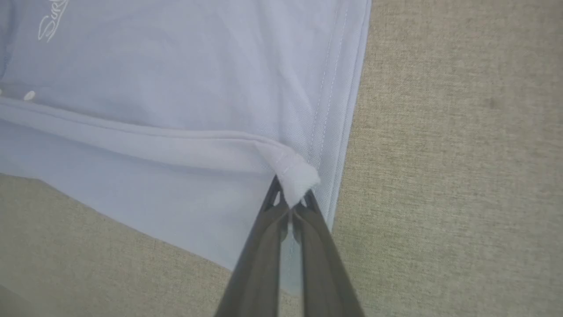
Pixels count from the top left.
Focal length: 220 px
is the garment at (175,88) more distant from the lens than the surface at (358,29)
yes
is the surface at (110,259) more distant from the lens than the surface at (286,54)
yes
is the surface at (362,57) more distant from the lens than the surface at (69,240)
no
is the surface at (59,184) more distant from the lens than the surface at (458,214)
yes
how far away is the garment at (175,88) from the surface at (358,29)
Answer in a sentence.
From the surface at (358,29) to the garment at (175,88) it is 13.3cm.
